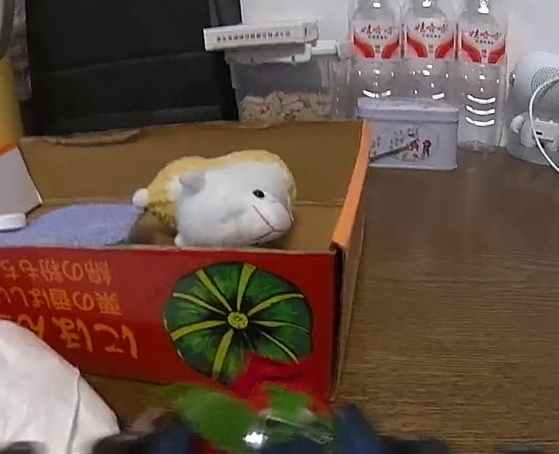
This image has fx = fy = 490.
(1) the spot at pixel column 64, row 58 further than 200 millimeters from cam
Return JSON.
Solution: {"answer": true}
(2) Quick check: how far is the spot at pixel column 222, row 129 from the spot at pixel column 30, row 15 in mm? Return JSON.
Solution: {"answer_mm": 363}
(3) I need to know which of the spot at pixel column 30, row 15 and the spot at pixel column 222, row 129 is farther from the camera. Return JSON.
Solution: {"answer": "spot at pixel column 30, row 15"}
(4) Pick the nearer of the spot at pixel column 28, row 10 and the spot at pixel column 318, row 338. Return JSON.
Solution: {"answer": "spot at pixel column 318, row 338"}
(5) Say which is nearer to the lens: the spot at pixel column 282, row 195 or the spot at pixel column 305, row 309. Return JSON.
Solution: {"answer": "spot at pixel column 305, row 309"}
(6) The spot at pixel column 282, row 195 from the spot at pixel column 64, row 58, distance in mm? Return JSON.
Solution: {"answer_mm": 418}
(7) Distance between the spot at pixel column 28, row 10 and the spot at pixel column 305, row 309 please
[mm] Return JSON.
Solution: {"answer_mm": 577}
